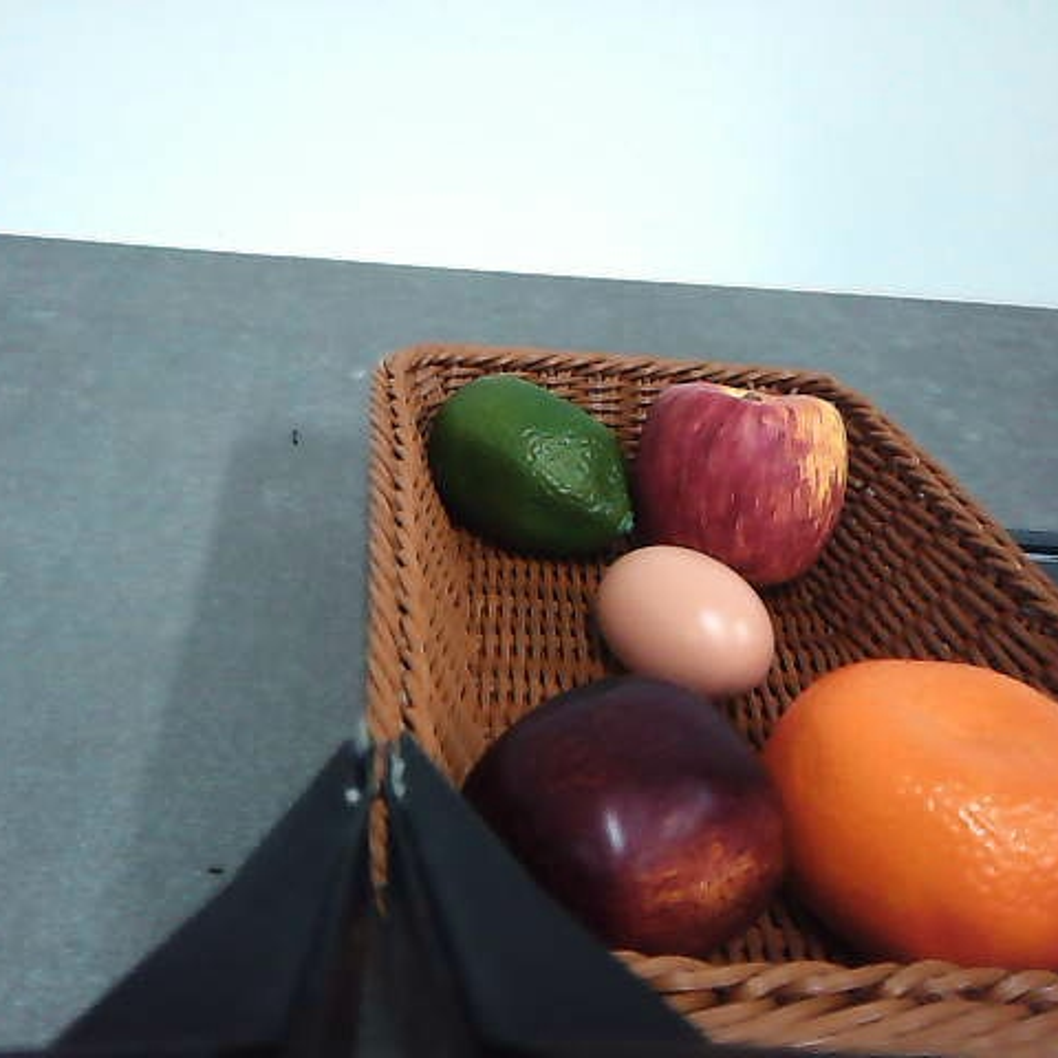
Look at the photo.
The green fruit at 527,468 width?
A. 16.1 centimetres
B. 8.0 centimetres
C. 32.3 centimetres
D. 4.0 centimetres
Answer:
B. 8.0 centimetres
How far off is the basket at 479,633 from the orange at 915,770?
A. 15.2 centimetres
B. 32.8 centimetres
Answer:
A. 15.2 centimetres
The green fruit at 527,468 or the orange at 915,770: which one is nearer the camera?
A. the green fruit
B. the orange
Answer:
B. the orange
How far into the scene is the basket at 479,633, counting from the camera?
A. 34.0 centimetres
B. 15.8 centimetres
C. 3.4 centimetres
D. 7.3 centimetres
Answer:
A. 34.0 centimetres
